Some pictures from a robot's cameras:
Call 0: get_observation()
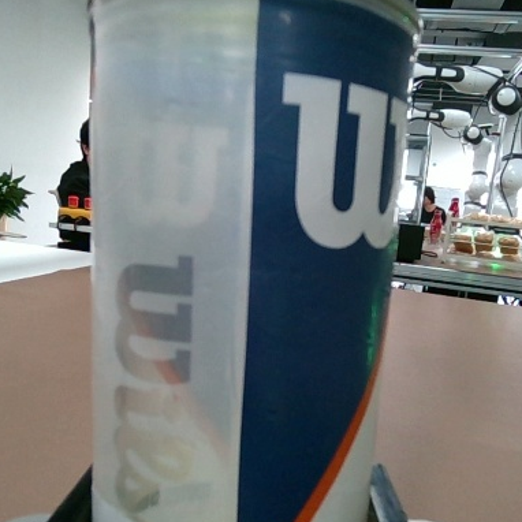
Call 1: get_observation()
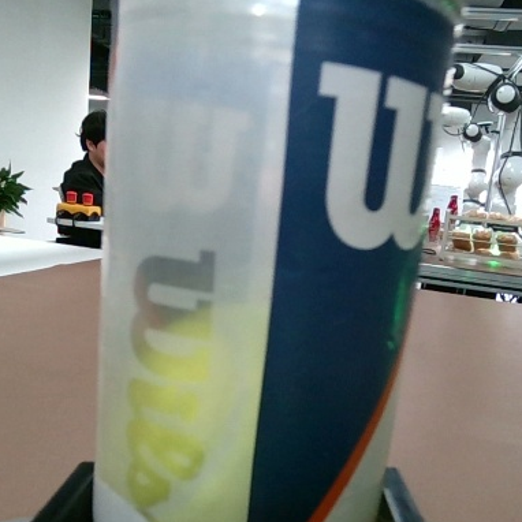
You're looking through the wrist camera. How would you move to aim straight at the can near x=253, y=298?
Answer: 7 mm to the right and 69 mm up in the gripper's frame.
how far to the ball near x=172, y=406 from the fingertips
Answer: Something like 76 mm.
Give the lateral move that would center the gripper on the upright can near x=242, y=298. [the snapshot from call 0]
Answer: Probably 6 mm to the right.
